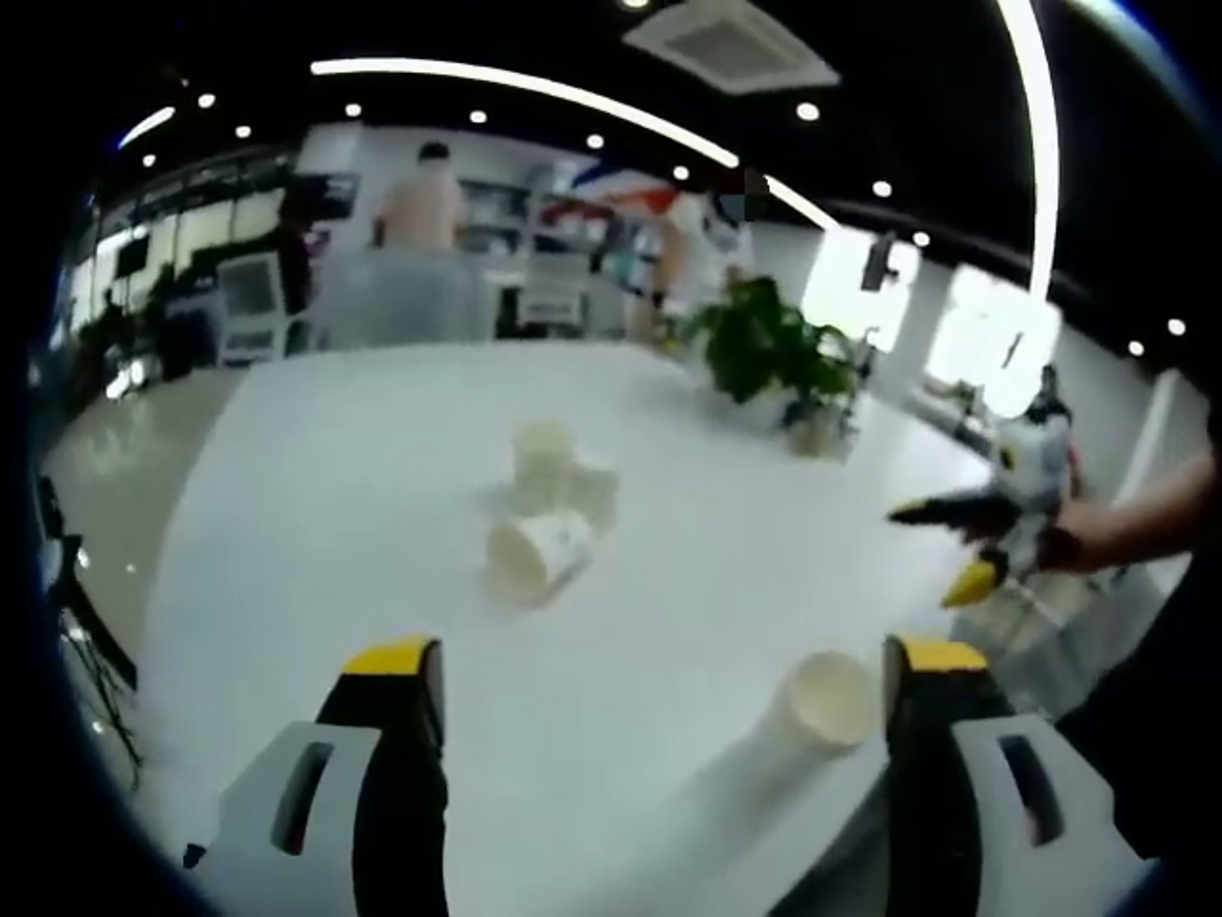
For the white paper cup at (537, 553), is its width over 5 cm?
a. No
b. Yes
b. Yes
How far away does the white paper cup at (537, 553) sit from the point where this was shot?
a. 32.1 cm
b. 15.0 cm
a. 32.1 cm
